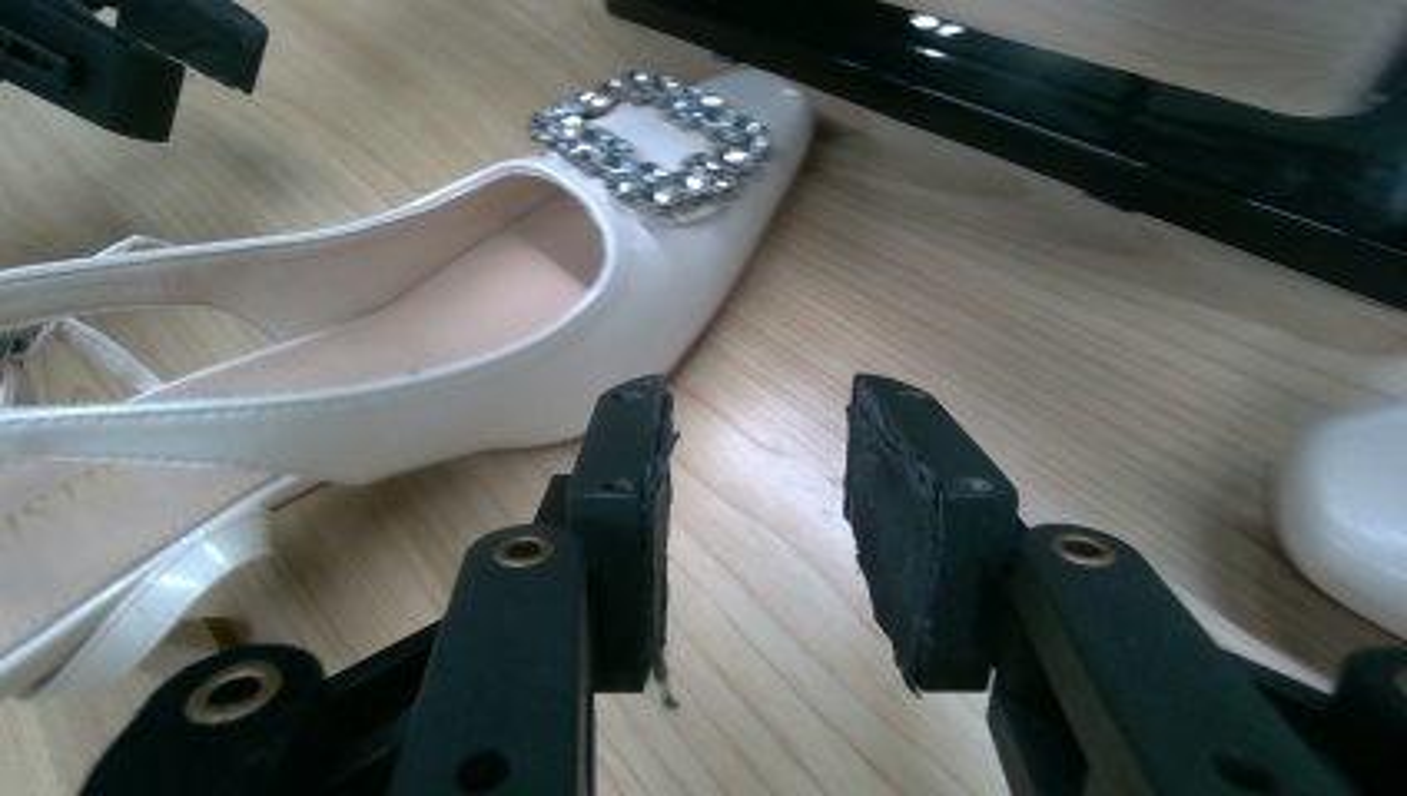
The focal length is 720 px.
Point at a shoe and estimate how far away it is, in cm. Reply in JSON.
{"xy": [1342, 485], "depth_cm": 11.1}
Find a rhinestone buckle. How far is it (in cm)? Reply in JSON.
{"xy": [671, 194], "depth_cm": 15.5}
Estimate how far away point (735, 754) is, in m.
0.140
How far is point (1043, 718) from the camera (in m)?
0.067
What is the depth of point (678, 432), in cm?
17.4
